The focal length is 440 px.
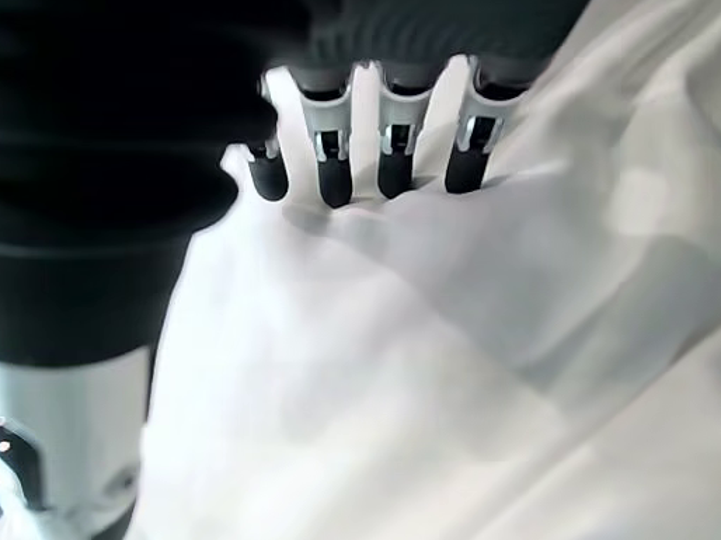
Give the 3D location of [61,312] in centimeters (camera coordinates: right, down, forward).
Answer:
(-4.1, 0.6, 5.9)

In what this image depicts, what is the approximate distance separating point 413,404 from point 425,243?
63 millimetres

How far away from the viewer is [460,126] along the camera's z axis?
16.1cm

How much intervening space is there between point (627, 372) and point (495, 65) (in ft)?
0.358

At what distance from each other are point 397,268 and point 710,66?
0.449 ft

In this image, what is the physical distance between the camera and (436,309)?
0.171 meters

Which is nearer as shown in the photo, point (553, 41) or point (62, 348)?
point (62, 348)

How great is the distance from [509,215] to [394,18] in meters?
0.112

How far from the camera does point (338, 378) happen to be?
0.576 feet

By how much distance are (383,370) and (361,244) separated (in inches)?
2.08

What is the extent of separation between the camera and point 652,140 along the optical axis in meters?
0.173

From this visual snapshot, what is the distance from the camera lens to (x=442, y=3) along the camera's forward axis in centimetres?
7.4

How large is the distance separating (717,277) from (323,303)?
0.442 feet

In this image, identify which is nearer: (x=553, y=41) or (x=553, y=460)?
(x=553, y=41)

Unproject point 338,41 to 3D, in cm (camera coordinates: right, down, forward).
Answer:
(-0.4, -4.0, 7.9)

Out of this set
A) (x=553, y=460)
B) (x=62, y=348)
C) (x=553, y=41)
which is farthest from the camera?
(x=553, y=460)

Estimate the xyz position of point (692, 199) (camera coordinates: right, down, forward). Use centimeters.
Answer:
(11.0, -2.3, 15.8)

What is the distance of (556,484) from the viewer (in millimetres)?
143

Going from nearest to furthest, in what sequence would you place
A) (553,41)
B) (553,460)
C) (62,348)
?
1. (62,348)
2. (553,41)
3. (553,460)

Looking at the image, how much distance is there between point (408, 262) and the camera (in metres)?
0.179

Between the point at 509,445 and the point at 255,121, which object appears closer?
the point at 255,121

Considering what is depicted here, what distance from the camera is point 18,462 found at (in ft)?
0.227

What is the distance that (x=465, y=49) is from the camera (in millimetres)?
90
